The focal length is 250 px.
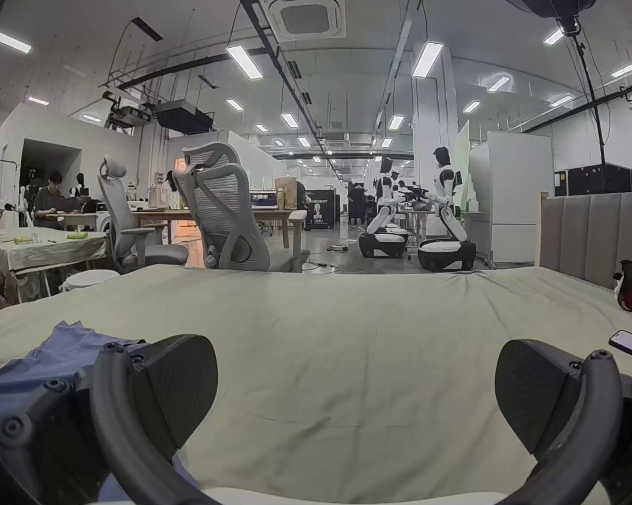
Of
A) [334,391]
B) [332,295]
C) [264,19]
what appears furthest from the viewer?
[264,19]

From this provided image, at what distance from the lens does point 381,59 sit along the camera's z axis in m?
4.943

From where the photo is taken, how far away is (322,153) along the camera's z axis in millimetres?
7123

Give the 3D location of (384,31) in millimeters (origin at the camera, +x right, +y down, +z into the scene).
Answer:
(1280, -4726, 3874)

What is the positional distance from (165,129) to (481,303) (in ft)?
27.300

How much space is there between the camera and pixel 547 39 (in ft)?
8.181

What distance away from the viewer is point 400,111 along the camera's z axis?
6.073 metres

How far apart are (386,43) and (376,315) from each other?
630.7 centimetres

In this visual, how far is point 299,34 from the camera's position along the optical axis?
2.629m

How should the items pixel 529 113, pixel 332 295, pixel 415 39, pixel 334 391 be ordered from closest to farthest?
pixel 334 391 → pixel 332 295 → pixel 415 39 → pixel 529 113

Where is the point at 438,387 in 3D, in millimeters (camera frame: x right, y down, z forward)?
(185, 225, 343)

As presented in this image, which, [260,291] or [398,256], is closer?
[260,291]

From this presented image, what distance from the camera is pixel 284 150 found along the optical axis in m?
7.405

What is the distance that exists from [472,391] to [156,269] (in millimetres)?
1311

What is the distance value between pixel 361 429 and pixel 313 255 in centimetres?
380.2

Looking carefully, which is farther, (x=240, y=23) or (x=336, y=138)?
(x=336, y=138)

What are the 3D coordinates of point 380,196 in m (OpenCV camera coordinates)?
(0.968, -0.854, 3.693)

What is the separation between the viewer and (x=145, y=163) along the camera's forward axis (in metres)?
6.021

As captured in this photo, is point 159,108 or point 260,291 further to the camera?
point 159,108

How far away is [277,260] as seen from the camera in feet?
4.434

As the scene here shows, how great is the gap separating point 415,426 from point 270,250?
1.326m

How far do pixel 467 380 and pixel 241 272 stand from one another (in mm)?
980

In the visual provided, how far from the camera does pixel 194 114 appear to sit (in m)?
5.521
